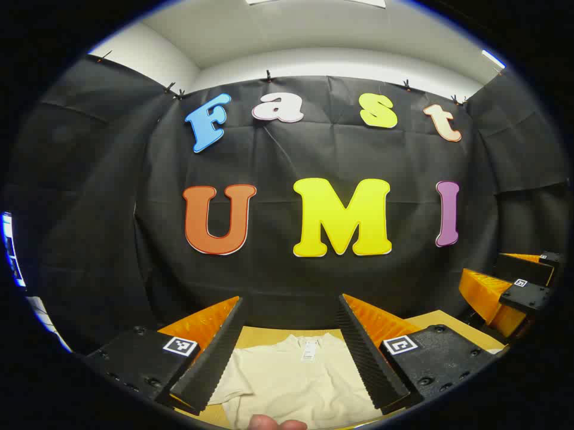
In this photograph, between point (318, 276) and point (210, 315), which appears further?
point (318, 276)

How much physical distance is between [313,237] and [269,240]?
0.140 meters

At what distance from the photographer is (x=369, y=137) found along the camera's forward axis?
0.626m

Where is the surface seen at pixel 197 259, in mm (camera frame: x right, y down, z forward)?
(-328, 181, 623)

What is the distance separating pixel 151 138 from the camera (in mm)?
644

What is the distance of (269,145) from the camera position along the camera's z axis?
643mm

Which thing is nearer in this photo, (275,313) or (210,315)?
(210,315)

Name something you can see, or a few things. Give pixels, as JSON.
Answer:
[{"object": "cream T-shirt", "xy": [296, 383]}]

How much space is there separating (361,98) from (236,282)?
0.977 metres

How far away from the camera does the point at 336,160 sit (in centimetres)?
62.1

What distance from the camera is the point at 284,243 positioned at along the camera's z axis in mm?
612

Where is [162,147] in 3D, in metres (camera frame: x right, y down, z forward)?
(-0.542, -0.335, 0.651)

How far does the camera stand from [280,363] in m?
0.361

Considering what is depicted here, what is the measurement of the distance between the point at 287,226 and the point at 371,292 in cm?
40.2

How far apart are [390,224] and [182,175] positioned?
0.797m

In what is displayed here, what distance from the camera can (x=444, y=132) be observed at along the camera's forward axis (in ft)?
1.906

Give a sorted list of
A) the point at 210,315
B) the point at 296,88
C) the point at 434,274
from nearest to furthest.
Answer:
the point at 210,315 < the point at 434,274 < the point at 296,88

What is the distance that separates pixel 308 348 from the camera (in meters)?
0.439
